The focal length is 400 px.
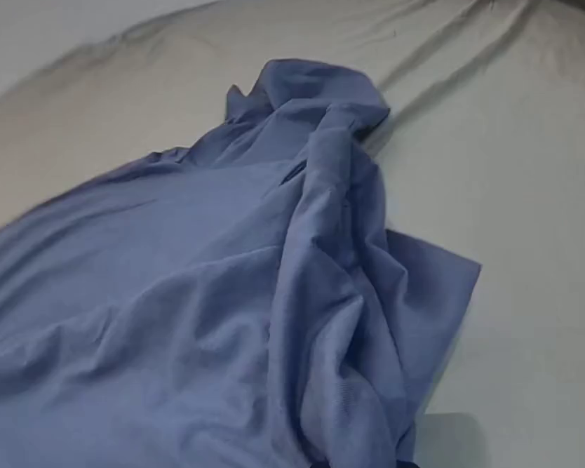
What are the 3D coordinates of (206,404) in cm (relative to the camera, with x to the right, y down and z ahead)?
(-4.8, 8.6, 19.4)

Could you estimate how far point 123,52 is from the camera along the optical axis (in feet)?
2.93

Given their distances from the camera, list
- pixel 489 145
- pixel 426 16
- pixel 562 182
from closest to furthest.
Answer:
1. pixel 562 182
2. pixel 489 145
3. pixel 426 16

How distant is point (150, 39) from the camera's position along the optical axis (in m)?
0.91

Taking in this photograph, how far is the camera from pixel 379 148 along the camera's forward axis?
330mm

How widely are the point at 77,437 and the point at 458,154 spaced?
0.34 m

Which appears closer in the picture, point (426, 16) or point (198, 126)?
point (198, 126)

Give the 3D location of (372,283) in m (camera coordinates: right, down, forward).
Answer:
(0.043, 0.027, 0.214)

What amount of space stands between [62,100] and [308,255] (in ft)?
2.65

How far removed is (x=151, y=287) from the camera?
244 mm

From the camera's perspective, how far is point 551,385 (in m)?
0.16

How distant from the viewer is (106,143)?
484 millimetres

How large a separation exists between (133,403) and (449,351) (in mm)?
178

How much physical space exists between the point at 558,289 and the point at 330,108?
0.771 feet

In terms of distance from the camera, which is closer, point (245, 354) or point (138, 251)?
point (245, 354)

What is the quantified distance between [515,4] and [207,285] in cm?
76.9

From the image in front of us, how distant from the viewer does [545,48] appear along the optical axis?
0.45 meters

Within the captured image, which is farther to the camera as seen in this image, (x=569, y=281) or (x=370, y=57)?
(x=370, y=57)

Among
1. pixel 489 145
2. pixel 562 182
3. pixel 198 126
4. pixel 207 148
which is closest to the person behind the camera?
pixel 562 182

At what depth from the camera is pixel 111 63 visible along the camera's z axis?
842 millimetres

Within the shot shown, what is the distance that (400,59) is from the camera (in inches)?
18.14

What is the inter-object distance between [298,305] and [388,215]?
117 millimetres

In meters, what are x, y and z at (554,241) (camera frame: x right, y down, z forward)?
(0.169, 0.000, 0.221)
